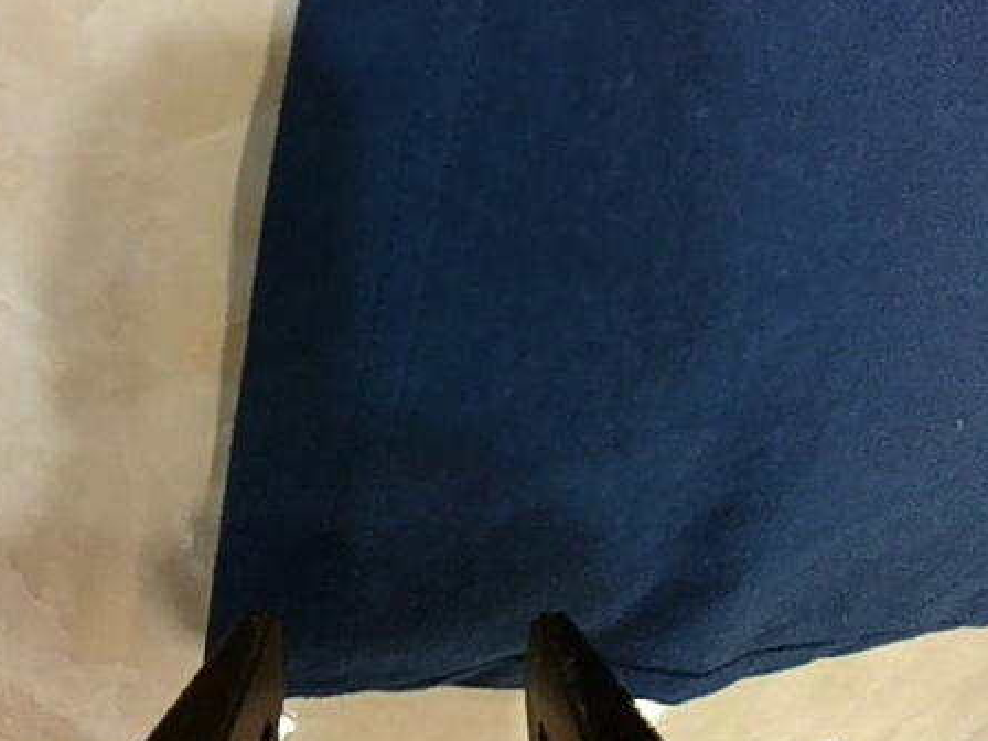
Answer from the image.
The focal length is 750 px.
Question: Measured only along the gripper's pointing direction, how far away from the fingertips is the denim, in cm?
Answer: 4.1

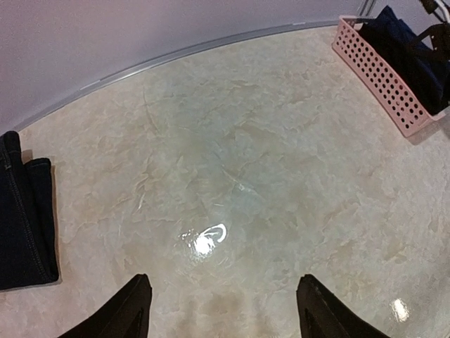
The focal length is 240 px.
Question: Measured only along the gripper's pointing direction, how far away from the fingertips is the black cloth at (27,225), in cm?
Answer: 11.8

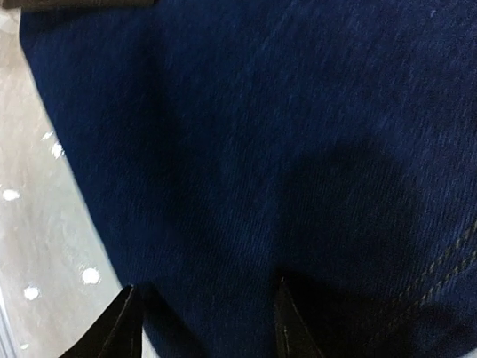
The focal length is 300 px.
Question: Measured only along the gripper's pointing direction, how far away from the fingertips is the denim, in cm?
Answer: 3.3

